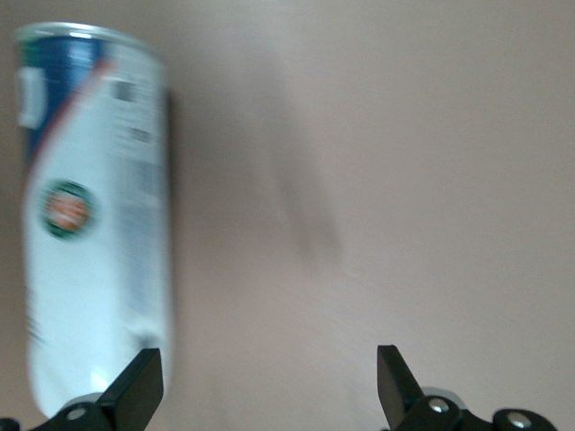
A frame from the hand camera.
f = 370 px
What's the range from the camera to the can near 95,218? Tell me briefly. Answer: Measured from the camera, the can near 95,218 is 0.192 meters away.
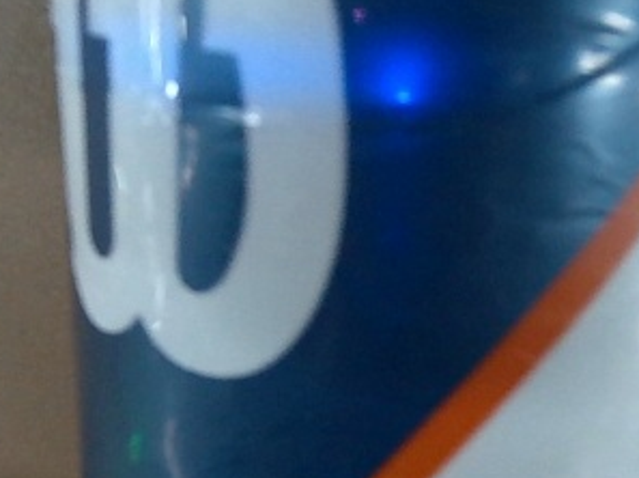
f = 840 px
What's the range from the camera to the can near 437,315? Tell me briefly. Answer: Measured from the camera, the can near 437,315 is 0.076 meters away.
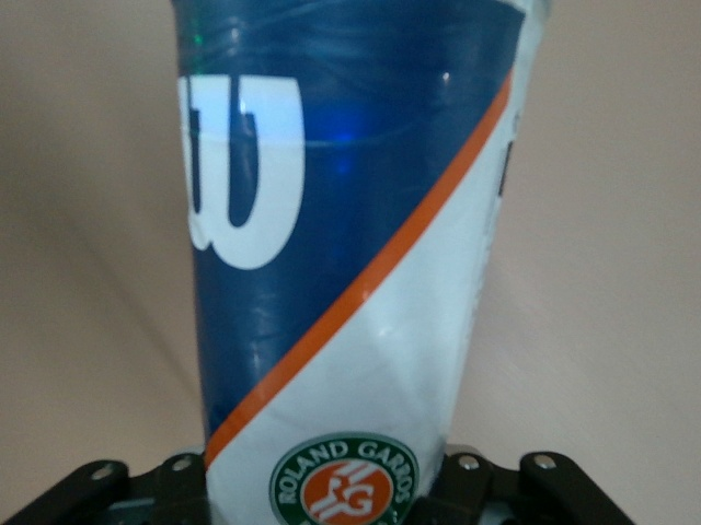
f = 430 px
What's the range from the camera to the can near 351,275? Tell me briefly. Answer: Measured from the camera, the can near 351,275 is 0.073 meters away.
